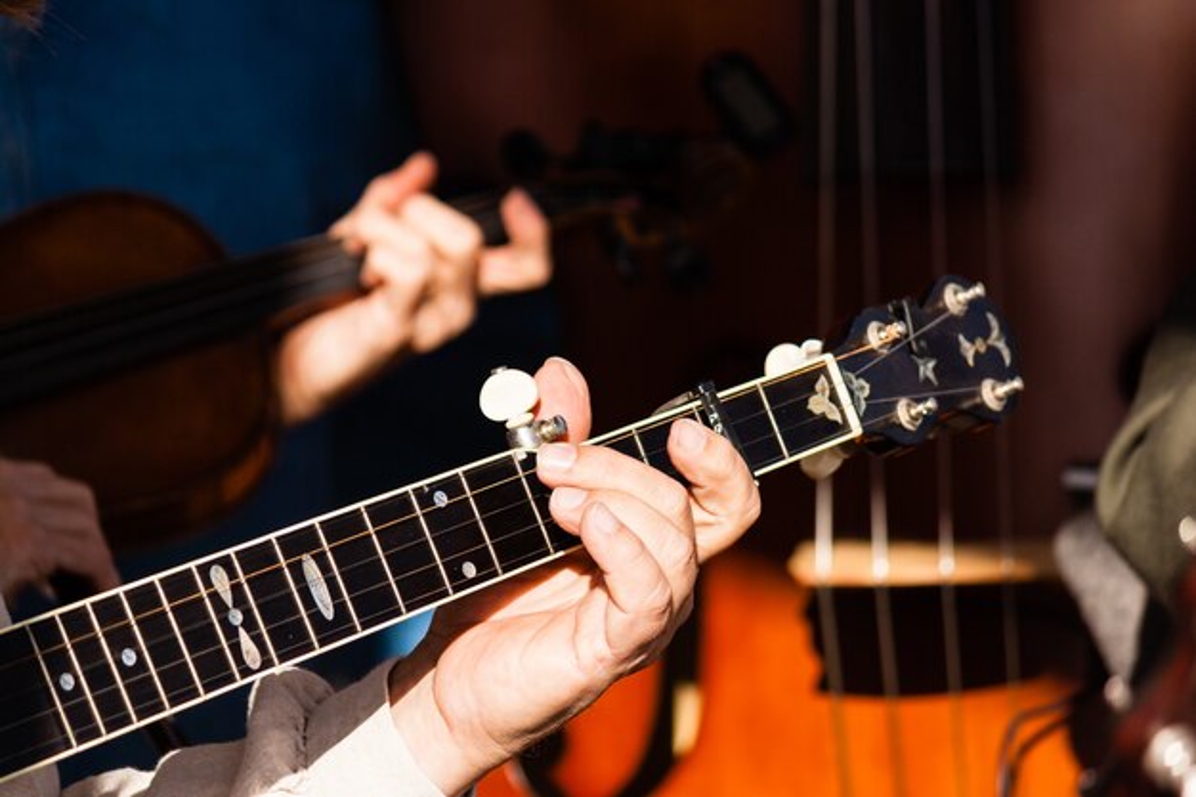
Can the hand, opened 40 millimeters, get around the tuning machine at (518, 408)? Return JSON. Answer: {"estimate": true}
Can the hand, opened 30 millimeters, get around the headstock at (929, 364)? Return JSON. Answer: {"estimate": false}
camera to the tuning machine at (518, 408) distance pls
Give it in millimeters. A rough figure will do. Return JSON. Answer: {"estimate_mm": 998}
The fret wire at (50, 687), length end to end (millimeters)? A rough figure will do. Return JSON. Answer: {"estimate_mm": 49}
